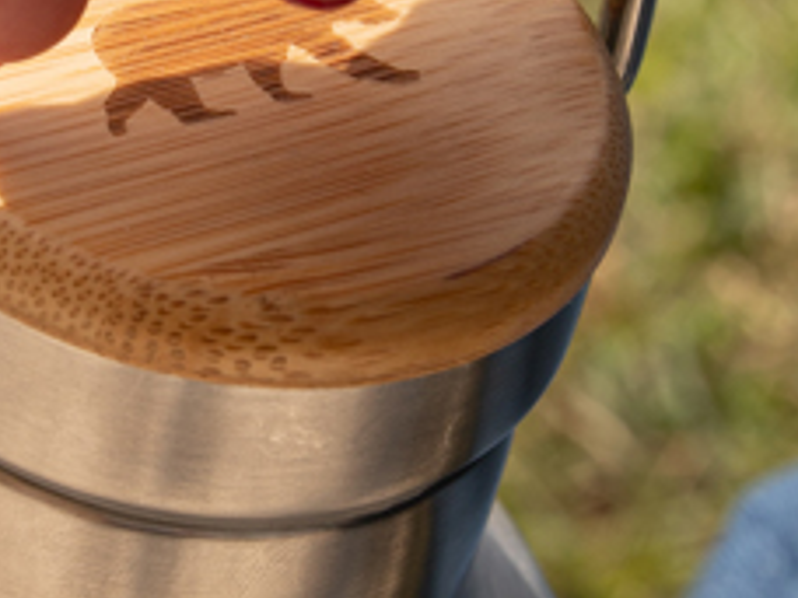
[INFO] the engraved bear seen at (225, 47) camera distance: 9 in
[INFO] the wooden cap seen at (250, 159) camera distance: 8 in
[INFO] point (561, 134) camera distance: 8 in
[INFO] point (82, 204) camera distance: 8 in
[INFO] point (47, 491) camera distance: 8 in
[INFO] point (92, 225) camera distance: 8 in
